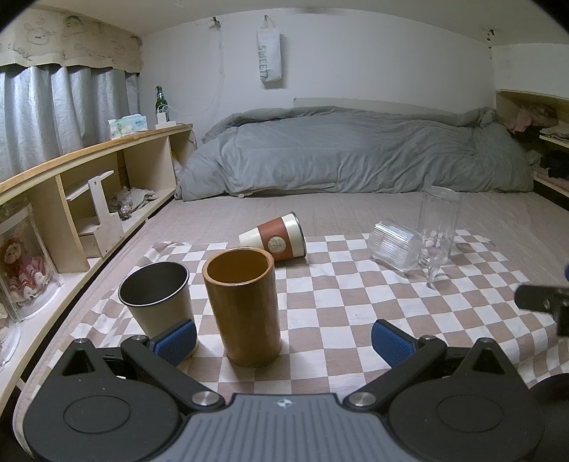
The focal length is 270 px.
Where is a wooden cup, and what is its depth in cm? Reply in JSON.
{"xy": [244, 305], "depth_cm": 23.1}
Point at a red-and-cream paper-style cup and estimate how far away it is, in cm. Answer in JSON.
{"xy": [276, 239], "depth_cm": 42.6}
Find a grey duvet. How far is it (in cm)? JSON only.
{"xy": [355, 152], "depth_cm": 100.3}
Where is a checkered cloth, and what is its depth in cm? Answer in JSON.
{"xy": [338, 302], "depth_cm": 36.2}
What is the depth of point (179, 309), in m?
0.245
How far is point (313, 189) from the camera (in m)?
1.022
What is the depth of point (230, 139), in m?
1.022
